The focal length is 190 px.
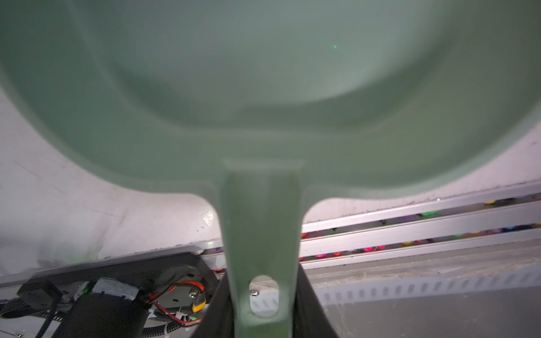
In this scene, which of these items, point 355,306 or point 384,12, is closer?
point 384,12

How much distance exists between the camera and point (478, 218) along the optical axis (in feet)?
0.41

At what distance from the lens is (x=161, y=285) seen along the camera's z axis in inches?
6.62

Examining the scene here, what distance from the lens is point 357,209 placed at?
0.12 metres

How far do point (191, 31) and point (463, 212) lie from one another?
0.593 feet

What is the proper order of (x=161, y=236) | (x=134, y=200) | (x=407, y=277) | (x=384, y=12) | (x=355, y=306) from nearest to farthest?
1. (x=384, y=12)
2. (x=134, y=200)
3. (x=161, y=236)
4. (x=407, y=277)
5. (x=355, y=306)

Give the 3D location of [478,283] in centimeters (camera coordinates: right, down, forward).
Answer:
(18.6, 9.5, 16.6)

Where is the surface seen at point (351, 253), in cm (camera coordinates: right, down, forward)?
(7.0, 6.6, 15.6)

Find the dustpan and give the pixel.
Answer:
(263, 87)

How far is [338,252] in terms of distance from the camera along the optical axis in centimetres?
15.6

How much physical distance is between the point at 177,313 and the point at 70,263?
10.3cm

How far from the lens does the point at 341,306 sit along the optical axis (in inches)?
7.94

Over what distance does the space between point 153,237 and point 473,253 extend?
0.24 m

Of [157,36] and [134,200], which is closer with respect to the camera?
[157,36]

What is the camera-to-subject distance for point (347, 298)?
191mm

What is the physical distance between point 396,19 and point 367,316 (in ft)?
0.87

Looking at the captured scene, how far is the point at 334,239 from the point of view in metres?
0.14

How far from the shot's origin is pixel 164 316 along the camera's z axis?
0.19 metres
